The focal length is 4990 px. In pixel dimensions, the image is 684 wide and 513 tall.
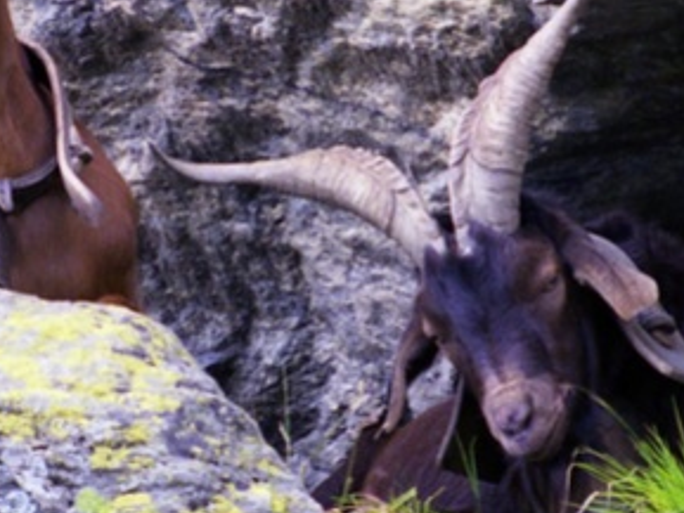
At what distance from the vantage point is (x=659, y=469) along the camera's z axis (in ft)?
38.3

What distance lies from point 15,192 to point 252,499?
11.0 ft

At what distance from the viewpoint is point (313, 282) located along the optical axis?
52.4 ft

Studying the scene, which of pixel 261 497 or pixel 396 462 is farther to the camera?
pixel 396 462

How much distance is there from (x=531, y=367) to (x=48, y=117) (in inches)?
100

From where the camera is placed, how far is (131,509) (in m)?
10.8

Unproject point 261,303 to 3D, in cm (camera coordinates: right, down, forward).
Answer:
(-26, 15, 1624)

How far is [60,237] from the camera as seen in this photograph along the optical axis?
566 inches

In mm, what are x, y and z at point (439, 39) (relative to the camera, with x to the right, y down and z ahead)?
(289, -648, 14861)

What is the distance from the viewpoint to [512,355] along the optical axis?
12.7 m

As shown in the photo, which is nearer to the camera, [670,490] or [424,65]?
[670,490]

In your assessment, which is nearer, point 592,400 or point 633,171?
point 592,400

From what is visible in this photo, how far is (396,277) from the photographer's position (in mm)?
15501

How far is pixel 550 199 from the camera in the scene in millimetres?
13936

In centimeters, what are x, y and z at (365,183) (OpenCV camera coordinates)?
(7, -20, 1373)

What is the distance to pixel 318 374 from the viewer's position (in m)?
16.2

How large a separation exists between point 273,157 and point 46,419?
451 cm

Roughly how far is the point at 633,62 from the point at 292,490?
10.3 feet

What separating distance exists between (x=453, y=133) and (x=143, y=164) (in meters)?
1.70

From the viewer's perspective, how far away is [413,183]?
13.8 metres

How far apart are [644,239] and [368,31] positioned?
1.68m
